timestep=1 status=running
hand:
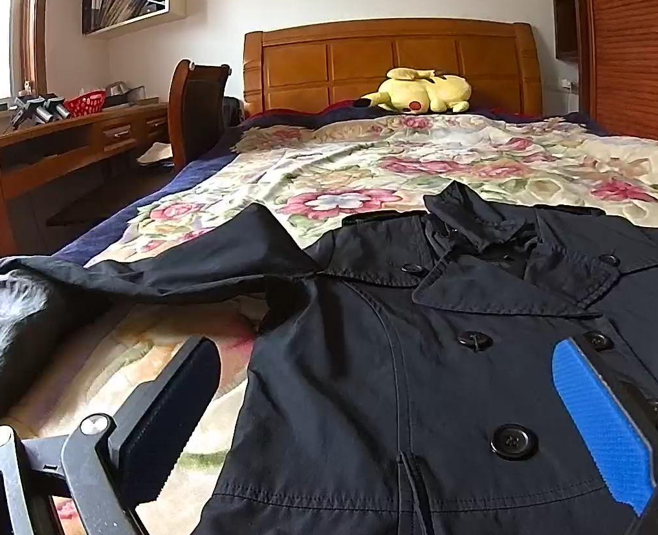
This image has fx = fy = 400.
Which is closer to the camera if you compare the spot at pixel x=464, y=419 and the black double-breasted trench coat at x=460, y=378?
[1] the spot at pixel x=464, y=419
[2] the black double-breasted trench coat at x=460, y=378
[1]
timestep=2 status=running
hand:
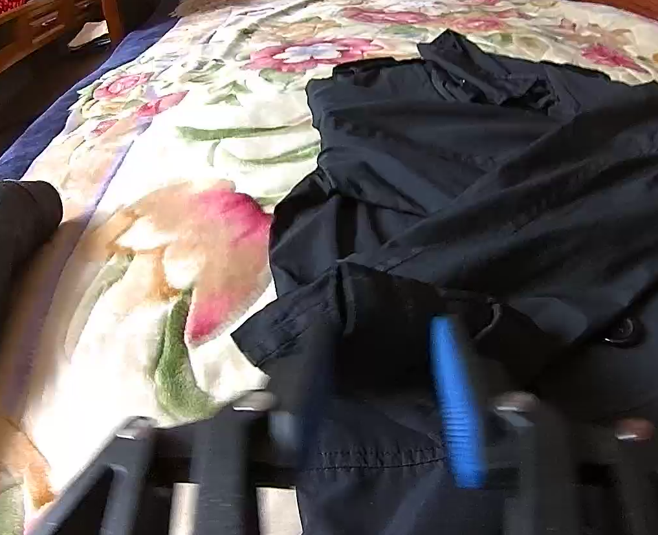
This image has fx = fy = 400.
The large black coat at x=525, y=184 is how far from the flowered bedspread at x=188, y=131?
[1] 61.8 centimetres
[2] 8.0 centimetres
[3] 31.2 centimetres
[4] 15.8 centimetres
[3]
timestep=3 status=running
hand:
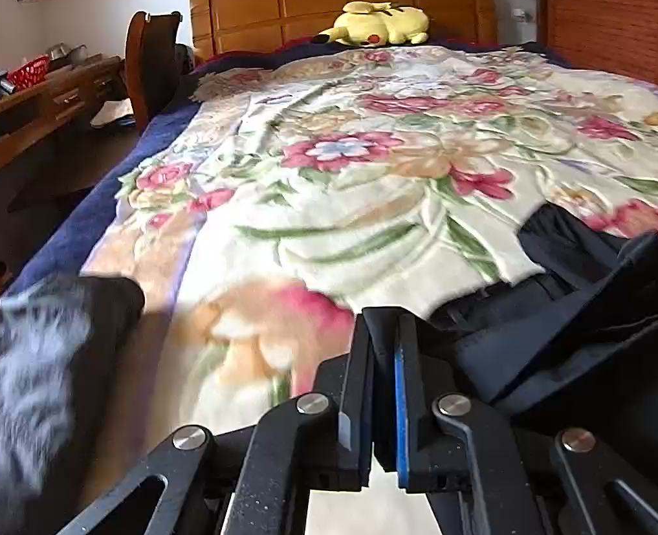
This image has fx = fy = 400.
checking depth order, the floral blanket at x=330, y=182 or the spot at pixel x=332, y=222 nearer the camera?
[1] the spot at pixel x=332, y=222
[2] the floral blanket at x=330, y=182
[1]
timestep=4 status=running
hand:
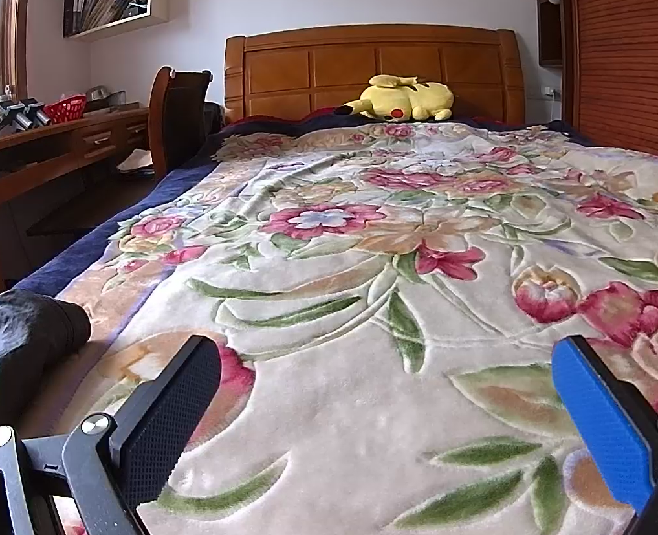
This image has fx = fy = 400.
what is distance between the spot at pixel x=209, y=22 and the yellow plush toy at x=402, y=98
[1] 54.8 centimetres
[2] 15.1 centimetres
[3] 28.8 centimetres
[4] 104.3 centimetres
[4]
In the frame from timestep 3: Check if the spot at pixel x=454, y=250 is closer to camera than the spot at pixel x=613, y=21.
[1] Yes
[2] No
[1]
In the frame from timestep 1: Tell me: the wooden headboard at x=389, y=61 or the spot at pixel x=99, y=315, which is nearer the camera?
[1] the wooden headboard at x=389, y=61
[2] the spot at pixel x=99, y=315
[2]
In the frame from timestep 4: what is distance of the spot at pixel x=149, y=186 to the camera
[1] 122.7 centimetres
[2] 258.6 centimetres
[1]
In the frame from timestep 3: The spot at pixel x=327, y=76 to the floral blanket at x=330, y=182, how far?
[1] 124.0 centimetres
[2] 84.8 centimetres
[2]
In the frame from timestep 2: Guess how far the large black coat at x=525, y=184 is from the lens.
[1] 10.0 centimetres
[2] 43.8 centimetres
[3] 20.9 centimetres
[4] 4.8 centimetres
[3]
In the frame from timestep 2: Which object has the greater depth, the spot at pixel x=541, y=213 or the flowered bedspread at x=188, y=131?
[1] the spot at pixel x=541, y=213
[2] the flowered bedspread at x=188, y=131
[2]
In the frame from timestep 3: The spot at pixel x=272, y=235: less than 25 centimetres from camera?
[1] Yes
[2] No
[2]
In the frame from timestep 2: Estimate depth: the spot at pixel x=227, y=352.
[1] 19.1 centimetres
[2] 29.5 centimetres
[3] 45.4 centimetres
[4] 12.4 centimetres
[1]
